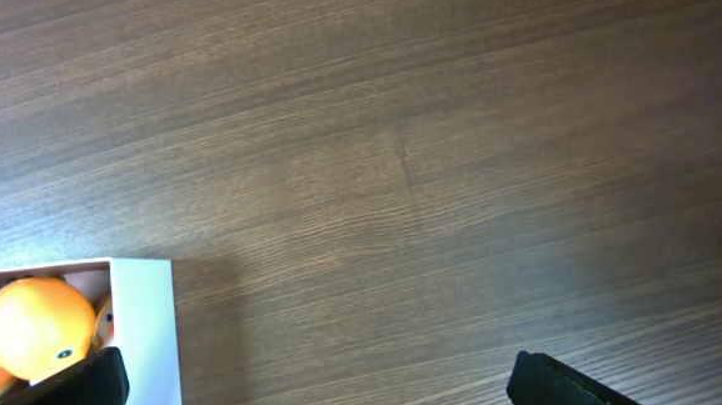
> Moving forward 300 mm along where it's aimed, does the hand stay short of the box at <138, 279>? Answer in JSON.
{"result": false}
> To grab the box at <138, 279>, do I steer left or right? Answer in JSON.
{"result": "left"}
